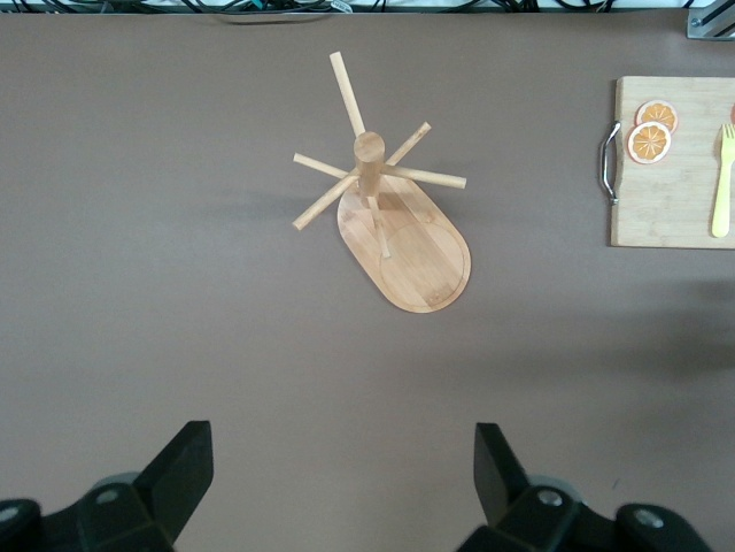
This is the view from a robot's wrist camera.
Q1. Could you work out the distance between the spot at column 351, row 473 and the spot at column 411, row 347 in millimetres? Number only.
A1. 203

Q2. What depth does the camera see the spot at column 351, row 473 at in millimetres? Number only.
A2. 647

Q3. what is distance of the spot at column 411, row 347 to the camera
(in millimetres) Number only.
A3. 642

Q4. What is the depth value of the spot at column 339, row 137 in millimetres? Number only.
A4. 632

